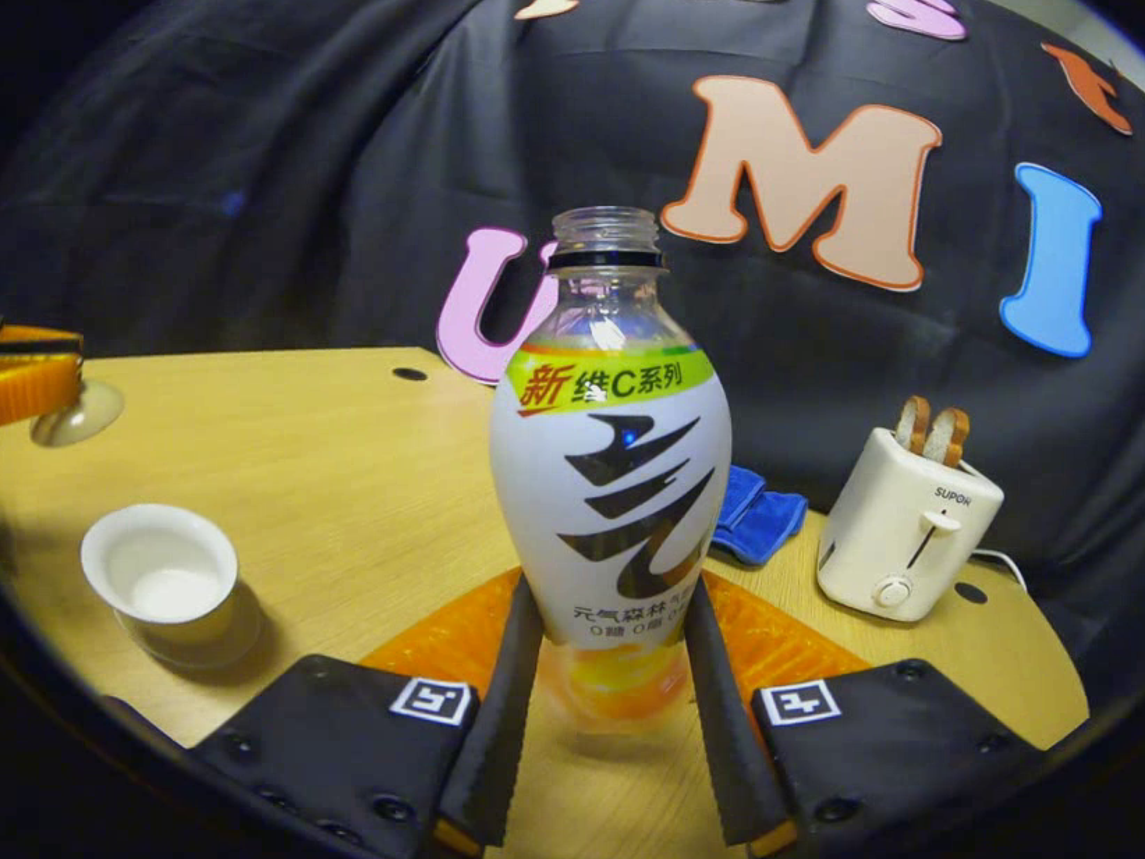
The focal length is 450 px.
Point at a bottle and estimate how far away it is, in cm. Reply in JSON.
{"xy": [609, 433], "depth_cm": 8.3}
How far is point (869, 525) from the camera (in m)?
0.33
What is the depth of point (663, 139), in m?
0.61
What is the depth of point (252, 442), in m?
0.37
